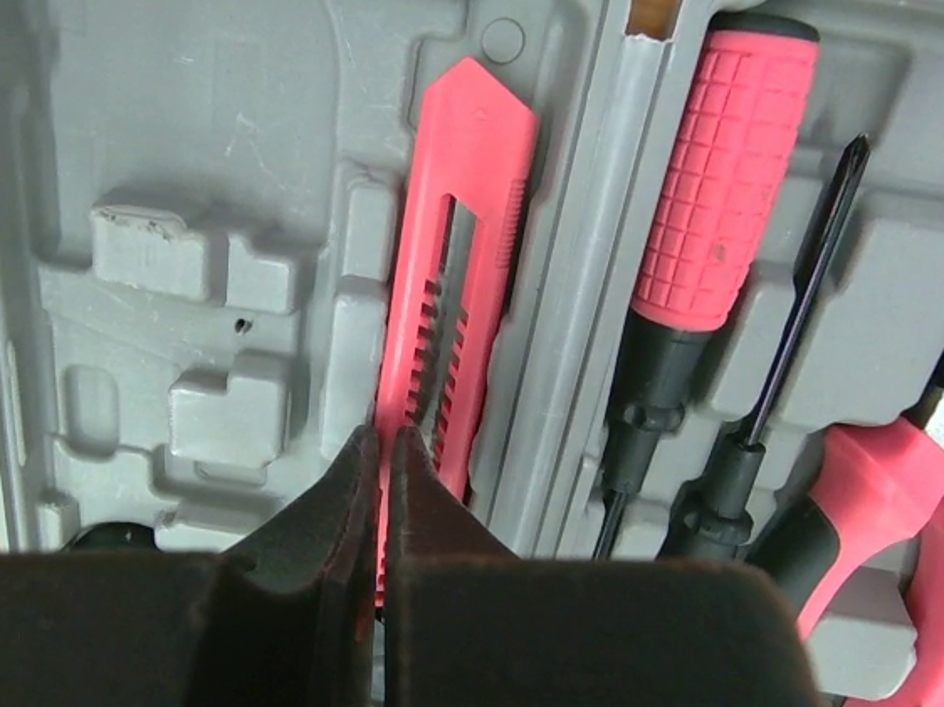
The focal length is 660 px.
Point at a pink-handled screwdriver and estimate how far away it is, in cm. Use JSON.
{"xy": [744, 111], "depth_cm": 10.9}
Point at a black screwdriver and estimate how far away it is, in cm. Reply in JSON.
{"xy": [711, 526], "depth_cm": 14.7}
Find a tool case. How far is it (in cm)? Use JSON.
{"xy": [180, 136], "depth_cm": 13.8}
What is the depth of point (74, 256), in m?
0.147
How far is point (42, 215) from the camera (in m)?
0.143
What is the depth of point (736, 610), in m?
0.032
